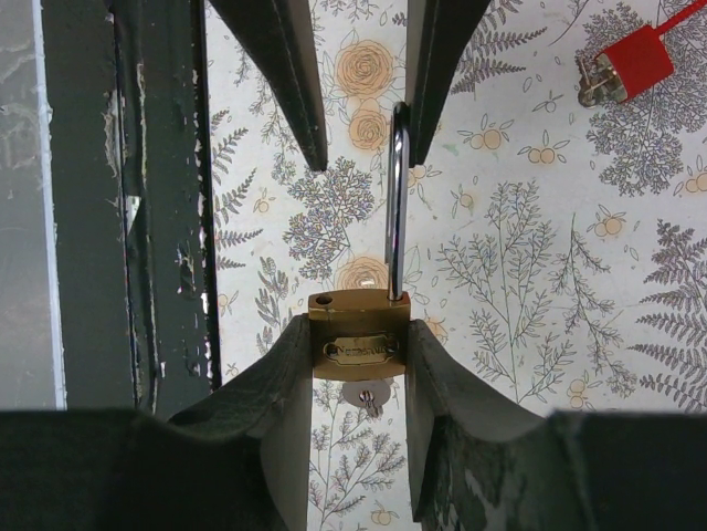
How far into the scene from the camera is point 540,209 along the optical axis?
307mm

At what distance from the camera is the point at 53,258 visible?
1.198 feet

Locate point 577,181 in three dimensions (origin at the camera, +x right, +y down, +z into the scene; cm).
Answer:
(14.4, -5.3, 30.3)

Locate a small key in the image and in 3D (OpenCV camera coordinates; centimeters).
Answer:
(367, 399), at (0.6, 5.3, 18.8)

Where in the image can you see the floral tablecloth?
(555, 245)

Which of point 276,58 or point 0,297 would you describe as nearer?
point 276,58

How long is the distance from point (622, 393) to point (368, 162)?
22.4 cm

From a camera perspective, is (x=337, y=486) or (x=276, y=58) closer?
(x=276, y=58)

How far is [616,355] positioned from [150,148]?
35.2 centimetres

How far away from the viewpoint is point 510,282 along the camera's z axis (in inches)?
12.24

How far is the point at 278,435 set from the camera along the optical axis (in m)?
0.071

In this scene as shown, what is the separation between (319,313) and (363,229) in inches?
7.67

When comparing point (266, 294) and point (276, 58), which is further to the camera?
point (266, 294)

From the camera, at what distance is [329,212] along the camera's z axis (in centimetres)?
33.1

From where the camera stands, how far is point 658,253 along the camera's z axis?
0.295m

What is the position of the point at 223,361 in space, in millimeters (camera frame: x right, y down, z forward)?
(-94, 69, 346)

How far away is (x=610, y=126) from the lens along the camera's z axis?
29.9cm

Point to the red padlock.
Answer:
(643, 61)

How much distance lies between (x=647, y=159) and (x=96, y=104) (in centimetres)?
38.4

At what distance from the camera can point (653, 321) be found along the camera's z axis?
29.6cm
